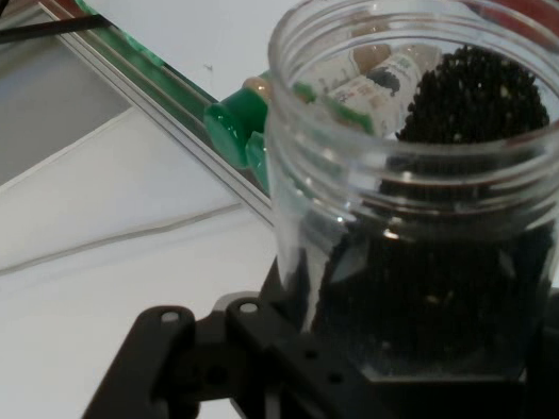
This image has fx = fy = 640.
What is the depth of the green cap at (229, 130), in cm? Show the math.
True size ≈ 3.6 cm
Edges: (219, 153), (248, 90)
Size in pixels = sqrt((248 - 219)^2 + (153 - 90)^2) = 69 px
Depth = focal length * true size / size in pixels = 640 * 3.6 / 69 = 33.4 cm
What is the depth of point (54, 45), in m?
1.10
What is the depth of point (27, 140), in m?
0.94
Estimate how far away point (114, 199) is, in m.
0.83
